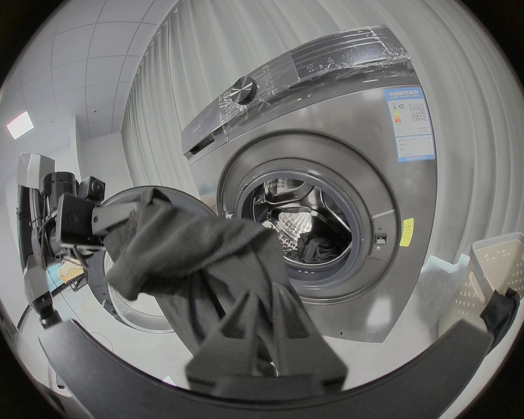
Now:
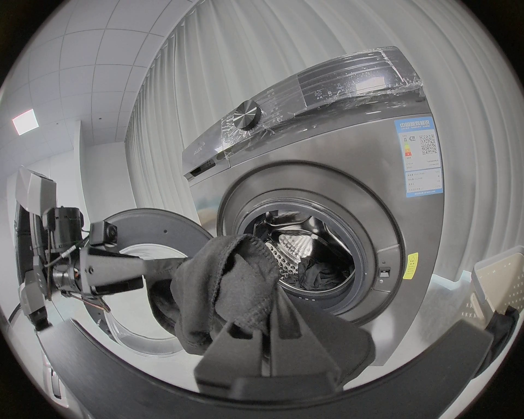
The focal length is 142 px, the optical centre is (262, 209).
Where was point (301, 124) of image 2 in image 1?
[295, 95]
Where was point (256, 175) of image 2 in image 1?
[254, 147]
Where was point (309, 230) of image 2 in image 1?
[308, 206]
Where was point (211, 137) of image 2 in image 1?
[209, 114]
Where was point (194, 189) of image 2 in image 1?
[194, 167]
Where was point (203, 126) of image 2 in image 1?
[200, 110]
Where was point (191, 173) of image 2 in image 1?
[190, 152]
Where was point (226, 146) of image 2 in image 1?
[224, 121]
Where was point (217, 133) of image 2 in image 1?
[215, 110]
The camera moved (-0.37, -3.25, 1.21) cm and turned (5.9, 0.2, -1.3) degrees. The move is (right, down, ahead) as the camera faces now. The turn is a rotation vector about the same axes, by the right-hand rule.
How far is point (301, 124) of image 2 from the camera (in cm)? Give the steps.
Same point in image 1: (295, 95)
Lens distortion: too large to triangulate
Depth ≈ 19.9 cm
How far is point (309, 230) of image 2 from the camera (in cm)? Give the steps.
Same point in image 1: (308, 206)
Lens distortion: small
Corrected for the turn = (308, 206) rotated by (-5.9, -0.2, 1.3) degrees = (308, 222)
Shift in y = 222 - 230 = -8 px, too small to triangulate
Depth ≈ 56.3 cm
